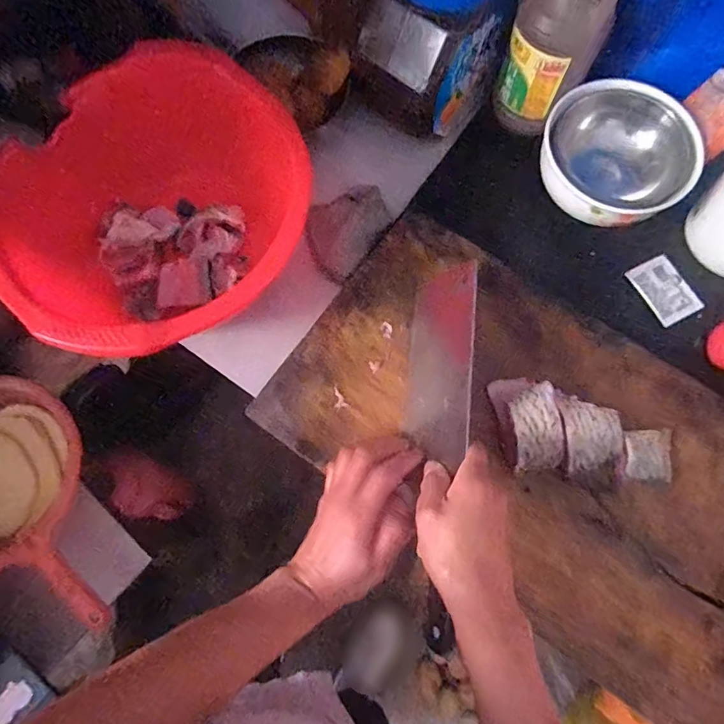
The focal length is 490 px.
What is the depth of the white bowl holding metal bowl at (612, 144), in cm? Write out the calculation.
Edges: (539, 153), (705, 153)
Actual size ≈ 16.6 cm
Size in the image = 705 - 539 = 166 px
Depth = focal length × actual size / size in the image = 490 × 16.6 / 166 = 49.0 cm
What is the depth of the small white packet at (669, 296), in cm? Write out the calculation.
Edges: (643, 262), (686, 318)
Actual size ≈ 7.3 cm
Size in the image = √((686 - 643)² + (318 - 262)²) = 71 px
Depth = focal length × actual size / size in the image = 490 × 7.3 / 71 = 50.4 cm
